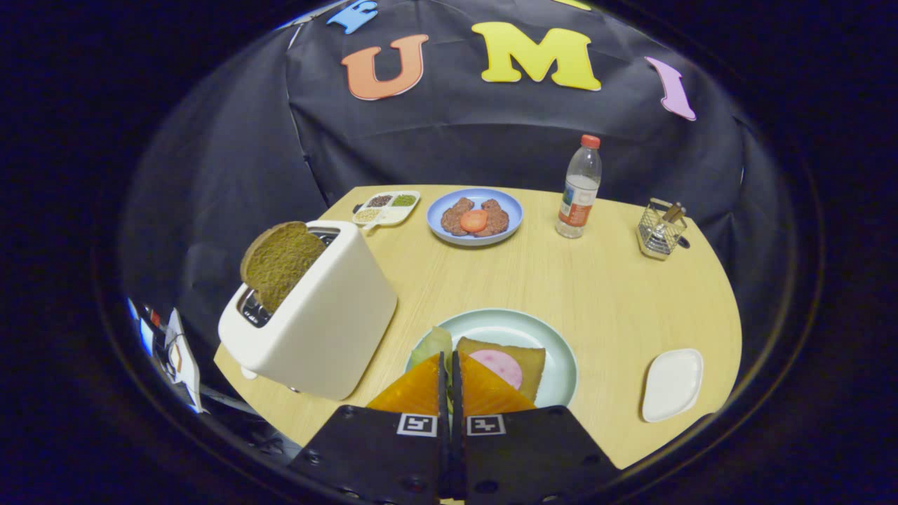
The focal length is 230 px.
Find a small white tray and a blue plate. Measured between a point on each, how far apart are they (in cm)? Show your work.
Small white tray: at (391, 214), depth ≈ 52.6 cm
Blue plate: at (478, 195), depth ≈ 55.7 cm
Difference across the image ≈ 22.5 cm
Depth difference = 55.7 - 52.6 = 3.1 cm
Distance = sqrt(difference across the image^2 + depth difference^2) = sqrt(22.5^2 + 3.1^2) = 22.7 cm
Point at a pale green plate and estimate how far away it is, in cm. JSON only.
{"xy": [503, 327], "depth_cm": 28.4}
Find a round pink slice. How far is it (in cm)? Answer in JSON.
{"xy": [494, 360], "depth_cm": 22.9}
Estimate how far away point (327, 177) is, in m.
0.775
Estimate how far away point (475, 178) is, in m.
0.723
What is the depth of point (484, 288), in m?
0.361
